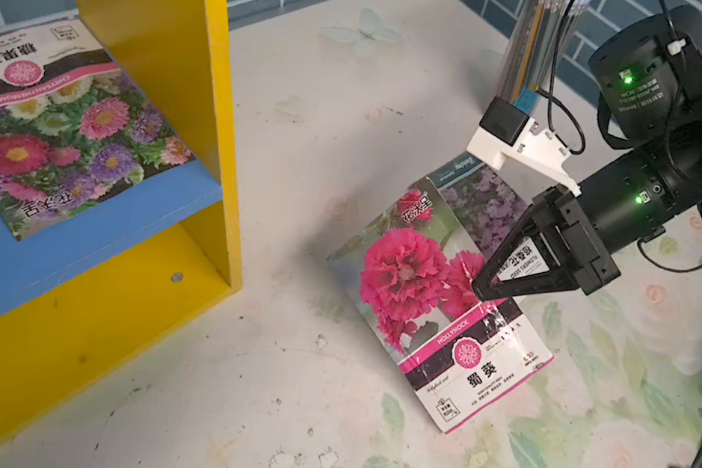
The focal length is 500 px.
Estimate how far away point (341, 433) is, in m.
0.41
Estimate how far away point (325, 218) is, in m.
0.52
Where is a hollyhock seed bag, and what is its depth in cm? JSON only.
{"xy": [465, 348], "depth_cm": 40.0}
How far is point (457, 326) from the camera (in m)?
0.40
